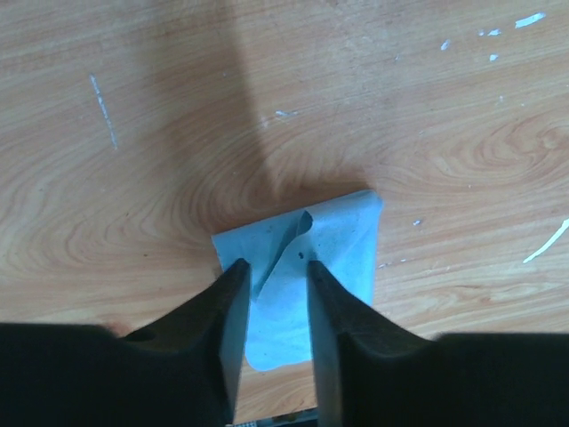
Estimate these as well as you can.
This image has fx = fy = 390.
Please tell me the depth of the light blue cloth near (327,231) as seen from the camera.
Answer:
approximately 0.141 m
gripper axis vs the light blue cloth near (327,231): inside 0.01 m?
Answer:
no
